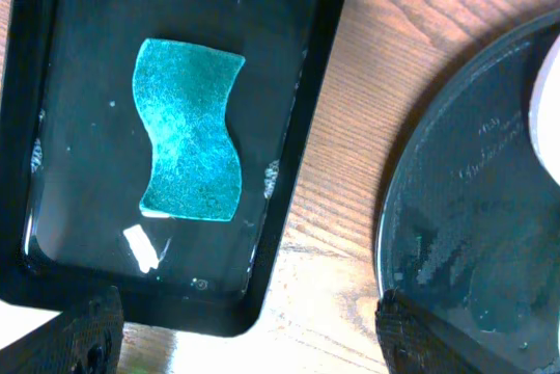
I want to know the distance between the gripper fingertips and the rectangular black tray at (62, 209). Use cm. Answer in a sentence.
The distance from the fingertips to the rectangular black tray is 21 cm.
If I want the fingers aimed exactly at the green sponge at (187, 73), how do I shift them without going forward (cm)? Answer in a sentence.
In the wrist camera view, aligning the jaws with the green sponge at (187, 73) takes a move of 4 cm left and 4 cm up.
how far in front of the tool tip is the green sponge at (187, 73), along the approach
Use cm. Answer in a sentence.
Counting only the direction the gripper points, the green sponge at (187, 73) is ahead of the jaw tips by 15 cm.
